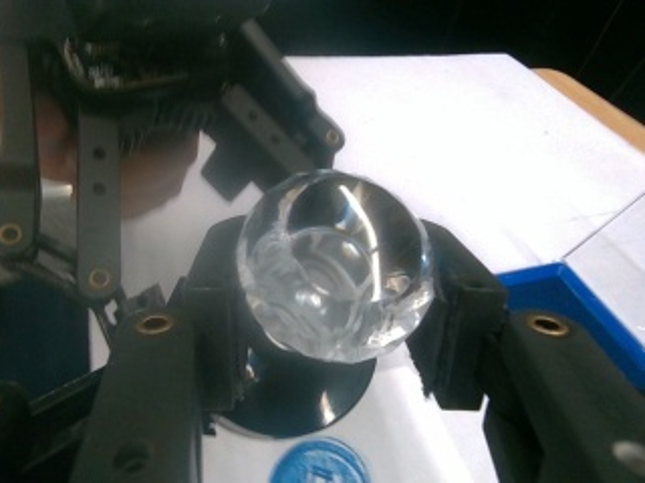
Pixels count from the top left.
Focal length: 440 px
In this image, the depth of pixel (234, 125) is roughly 5.4 in.
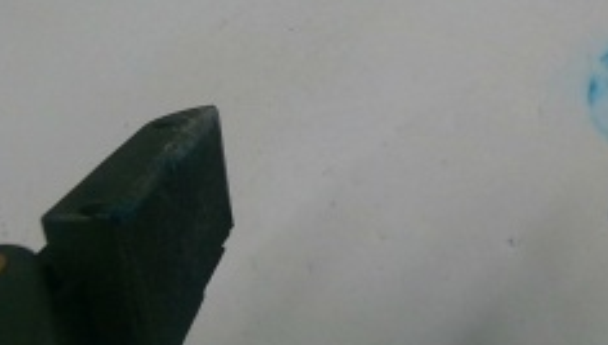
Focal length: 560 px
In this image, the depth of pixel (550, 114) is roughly 6.5 in.
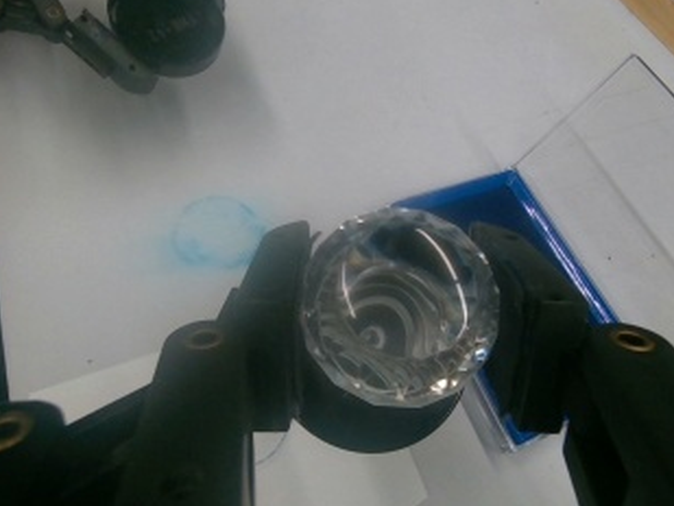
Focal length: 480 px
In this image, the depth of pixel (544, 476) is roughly 8.5 in.
